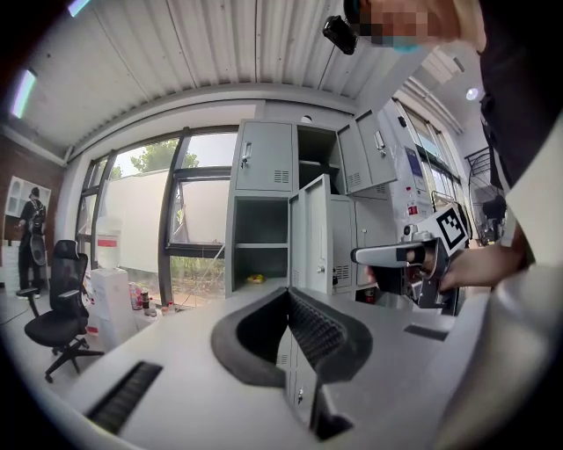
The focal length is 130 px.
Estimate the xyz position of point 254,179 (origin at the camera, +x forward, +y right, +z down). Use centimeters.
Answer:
(58.9, -13.7, -20.6)

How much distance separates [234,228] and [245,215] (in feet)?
1.08

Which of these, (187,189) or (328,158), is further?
(187,189)

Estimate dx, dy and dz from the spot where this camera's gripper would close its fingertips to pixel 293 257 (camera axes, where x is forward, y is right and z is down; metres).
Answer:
(0.452, 0.031, 0.089)

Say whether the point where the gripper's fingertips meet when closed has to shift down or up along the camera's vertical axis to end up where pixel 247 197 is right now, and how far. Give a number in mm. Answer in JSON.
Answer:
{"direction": "up", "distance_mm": 175}

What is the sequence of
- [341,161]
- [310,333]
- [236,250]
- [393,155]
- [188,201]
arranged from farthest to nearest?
[188,201]
[393,155]
[341,161]
[236,250]
[310,333]

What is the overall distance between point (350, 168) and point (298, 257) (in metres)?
0.53

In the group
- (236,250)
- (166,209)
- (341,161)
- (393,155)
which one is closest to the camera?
(236,250)

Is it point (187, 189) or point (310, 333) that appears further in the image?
point (187, 189)

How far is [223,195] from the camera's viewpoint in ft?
4.42

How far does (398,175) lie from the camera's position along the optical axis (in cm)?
77.9

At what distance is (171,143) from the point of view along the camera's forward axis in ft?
4.29

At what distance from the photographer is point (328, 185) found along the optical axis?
369 mm

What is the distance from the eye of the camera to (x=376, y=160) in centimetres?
49.5

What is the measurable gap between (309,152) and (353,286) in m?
0.87

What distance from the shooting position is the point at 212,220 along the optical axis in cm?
131.1

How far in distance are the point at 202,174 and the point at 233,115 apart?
2.617 feet

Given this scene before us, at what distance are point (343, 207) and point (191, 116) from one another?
1937 mm

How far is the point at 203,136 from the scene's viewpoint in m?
1.37

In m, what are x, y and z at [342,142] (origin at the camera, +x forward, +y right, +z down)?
(0.663, 0.337, -0.472)

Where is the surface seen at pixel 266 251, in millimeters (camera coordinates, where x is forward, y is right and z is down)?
(921, -123, 196)

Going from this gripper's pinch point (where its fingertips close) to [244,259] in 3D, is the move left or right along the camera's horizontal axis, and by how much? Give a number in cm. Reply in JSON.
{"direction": "left", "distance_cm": 29.0}

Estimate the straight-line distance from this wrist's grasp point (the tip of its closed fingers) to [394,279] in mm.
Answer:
212

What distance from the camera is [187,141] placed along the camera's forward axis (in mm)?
1314

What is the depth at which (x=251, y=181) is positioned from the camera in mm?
585

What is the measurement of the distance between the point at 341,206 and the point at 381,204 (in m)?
0.27

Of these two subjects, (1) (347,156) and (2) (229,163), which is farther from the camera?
(2) (229,163)
